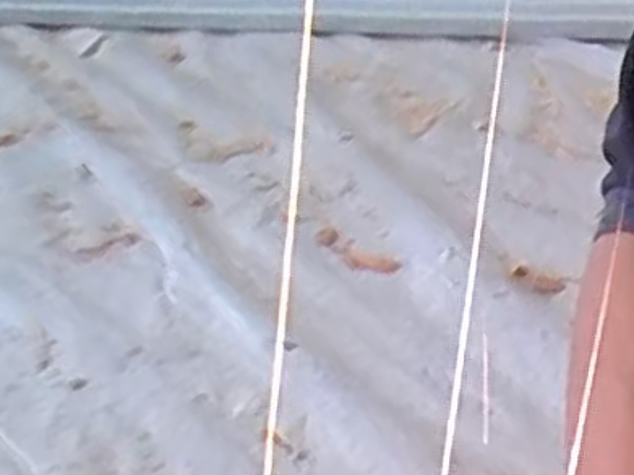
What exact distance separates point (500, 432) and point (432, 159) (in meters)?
0.275

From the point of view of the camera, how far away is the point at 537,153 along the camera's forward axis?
761 mm

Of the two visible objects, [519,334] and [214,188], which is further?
[214,188]

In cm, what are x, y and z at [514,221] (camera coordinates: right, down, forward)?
(13.4, -1.1, 70.9)

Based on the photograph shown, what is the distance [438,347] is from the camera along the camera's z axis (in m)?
0.621

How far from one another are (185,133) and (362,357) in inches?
11.73

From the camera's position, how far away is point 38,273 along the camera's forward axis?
73.1cm

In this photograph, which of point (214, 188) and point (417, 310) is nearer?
point (417, 310)

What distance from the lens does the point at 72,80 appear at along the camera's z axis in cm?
94.5

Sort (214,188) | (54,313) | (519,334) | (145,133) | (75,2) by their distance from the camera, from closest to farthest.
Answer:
1. (519,334)
2. (54,313)
3. (214,188)
4. (145,133)
5. (75,2)

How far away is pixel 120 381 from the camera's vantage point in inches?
25.19

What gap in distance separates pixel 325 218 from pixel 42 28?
41.6 centimetres

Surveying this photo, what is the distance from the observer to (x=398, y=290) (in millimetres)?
670

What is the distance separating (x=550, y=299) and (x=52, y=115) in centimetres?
44.9

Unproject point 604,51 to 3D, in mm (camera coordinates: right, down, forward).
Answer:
(237, -154, 852)

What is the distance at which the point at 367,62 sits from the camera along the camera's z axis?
0.899 metres

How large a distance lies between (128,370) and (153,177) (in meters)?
0.210

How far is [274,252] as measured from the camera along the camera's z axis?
0.730 meters

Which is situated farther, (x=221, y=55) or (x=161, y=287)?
(x=221, y=55)

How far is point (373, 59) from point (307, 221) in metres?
0.234

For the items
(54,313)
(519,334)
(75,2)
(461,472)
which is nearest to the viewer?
(461,472)

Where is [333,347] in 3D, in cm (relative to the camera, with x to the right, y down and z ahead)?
(1.0, 6.6, 64.0)

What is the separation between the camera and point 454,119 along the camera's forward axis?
2.689 ft
